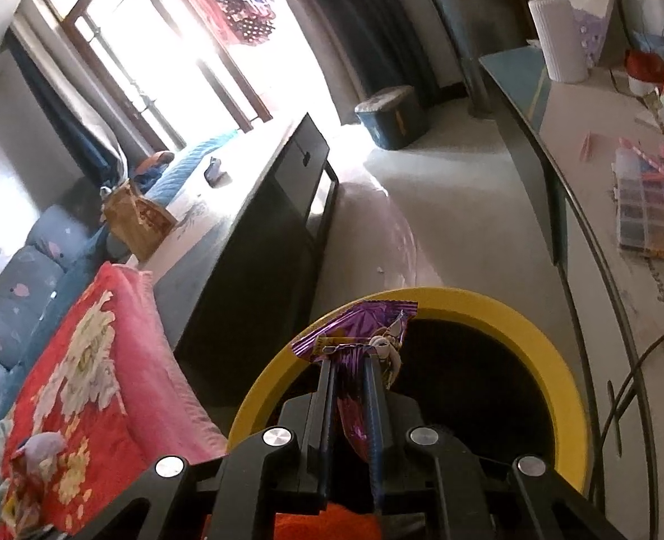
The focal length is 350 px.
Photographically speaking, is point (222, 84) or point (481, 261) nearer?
point (481, 261)

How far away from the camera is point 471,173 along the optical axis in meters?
1.22

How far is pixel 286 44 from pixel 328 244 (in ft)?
6.62

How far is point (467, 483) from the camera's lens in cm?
5.8

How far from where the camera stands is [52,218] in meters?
2.28

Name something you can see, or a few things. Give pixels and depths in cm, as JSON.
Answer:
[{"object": "dark cabinet", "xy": [256, 246], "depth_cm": 90.6}, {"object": "white vase", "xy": [561, 42], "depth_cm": 48.7}, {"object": "blue box", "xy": [391, 115], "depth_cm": 150.4}, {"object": "purple foil wrapper", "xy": [362, 325], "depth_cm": 15.5}]

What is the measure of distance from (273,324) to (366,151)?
1.20m

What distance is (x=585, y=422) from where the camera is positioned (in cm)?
14.0

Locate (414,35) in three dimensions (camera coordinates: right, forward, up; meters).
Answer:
(0.413, 1.463, 1.230)

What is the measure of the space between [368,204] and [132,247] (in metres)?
0.93

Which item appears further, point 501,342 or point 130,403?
point 130,403

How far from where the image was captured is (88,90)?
2009mm

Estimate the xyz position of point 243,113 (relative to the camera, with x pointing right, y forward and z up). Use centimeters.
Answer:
(-64.9, 227.9, 114.3)

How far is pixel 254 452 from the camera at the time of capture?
70 millimetres

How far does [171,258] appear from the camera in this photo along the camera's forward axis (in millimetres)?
922

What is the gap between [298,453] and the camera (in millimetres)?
73

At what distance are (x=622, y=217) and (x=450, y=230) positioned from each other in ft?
2.64
